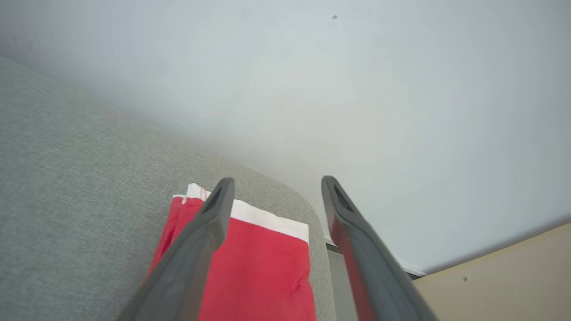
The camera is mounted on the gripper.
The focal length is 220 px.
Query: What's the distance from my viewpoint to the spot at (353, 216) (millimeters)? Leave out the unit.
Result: 83
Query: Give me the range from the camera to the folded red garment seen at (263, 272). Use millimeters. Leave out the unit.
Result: 185
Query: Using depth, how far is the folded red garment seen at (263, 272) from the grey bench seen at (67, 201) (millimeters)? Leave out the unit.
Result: 164
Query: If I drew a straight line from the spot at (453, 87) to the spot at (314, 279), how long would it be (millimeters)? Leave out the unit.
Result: 379
